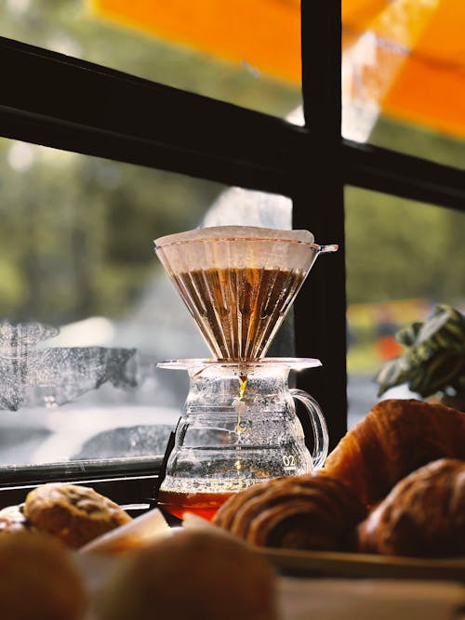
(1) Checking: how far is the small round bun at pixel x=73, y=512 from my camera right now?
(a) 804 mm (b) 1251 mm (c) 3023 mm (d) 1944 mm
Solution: (a) 804 mm
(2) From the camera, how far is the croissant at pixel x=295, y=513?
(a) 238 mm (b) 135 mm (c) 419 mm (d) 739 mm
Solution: (d) 739 mm
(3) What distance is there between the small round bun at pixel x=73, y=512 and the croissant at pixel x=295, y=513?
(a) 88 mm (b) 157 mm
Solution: (b) 157 mm
